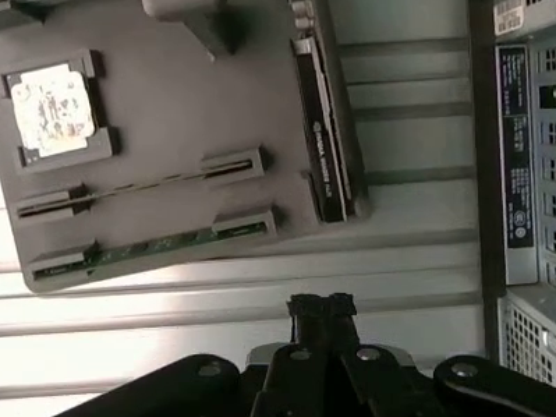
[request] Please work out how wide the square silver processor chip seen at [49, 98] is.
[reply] 45mm
